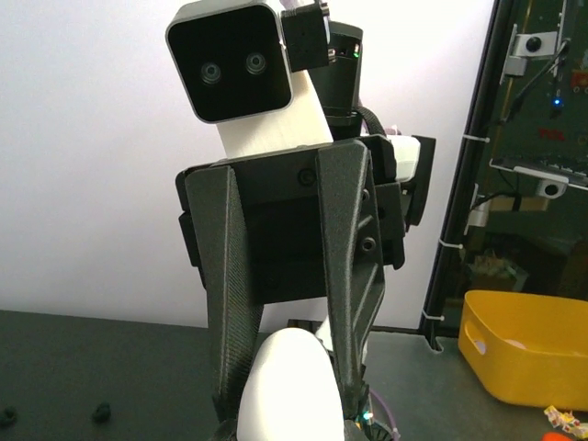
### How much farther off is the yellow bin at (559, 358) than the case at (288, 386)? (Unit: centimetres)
52.1 centimetres

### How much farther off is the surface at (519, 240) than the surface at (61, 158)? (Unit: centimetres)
175.9 centimetres

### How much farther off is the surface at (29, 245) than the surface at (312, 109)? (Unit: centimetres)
60.8 centimetres

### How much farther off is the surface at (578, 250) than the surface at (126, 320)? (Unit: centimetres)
165.3 centimetres

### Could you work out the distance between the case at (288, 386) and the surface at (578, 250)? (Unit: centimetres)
298.4 centimetres

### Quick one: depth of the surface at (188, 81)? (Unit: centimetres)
15.5 centimetres

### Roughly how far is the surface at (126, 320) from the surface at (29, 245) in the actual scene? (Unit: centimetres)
23.9 centimetres

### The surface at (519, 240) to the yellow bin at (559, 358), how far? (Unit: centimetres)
213.2 centimetres

